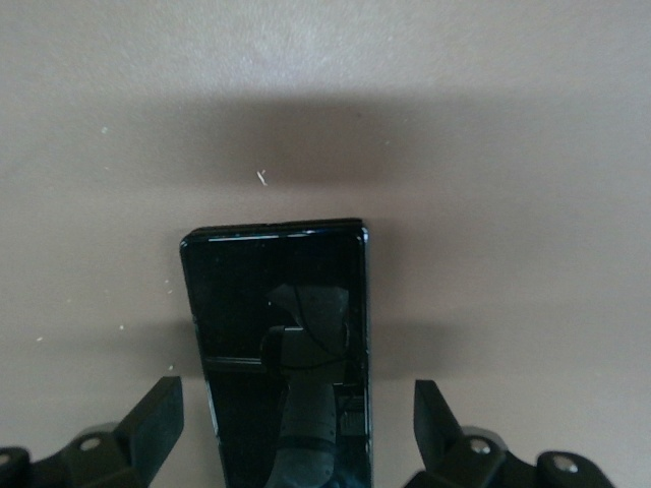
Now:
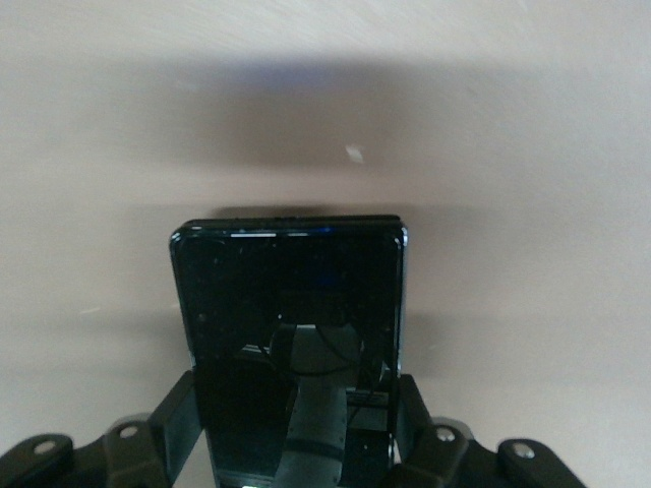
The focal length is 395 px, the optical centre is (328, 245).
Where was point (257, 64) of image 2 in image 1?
[164, 107]
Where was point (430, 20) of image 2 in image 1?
[311, 58]
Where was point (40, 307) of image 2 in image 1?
out of view
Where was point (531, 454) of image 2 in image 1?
on the gripper
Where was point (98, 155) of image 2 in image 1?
[32, 196]
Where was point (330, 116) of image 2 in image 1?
[234, 147]
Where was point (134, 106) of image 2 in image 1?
[60, 151]
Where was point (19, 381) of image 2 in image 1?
out of view
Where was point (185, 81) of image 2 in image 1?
[102, 127]
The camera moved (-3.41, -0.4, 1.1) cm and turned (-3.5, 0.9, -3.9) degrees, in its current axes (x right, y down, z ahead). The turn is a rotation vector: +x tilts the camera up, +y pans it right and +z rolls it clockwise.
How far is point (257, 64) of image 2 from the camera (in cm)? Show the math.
In image 1: (164, 107)
Lens distortion: small
Without the rotation = (164, 107) rotated by (3.5, -0.9, 3.9) degrees = (163, 67)
Shift in x = 163 − 257 = -94 px
Pixels from centre = 163 − 328 = -165 px
Depth = (focal length × move right − pixels from centre × move ahead) ÷ shift = (395 × (-3.41) − (-165) × 1.1) ÷ (-94) = (-1346.95 − (-181.5)) ÷ (-94) = -1165.45 ÷ (-94) = 12.4 cm
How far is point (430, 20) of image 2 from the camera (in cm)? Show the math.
In image 1: (311, 58)
Lens distortion: small
Without the rotation = (311, 58) rotated by (3.5, -0.9, 3.9) degrees = (318, 26)
Shift in x = 318 − 430 = -112 px
Pixels from centre = 318 − 328 = -10 px
Depth = (focal length × move right − pixels from centre × move ahead) ÷ shift = (395 × (-3.41) − (-10) × 1.1) ÷ (-112) = (-1346.95 − (-11)) ÷ (-112) = -1335.95 ÷ (-112) = 11.9 cm
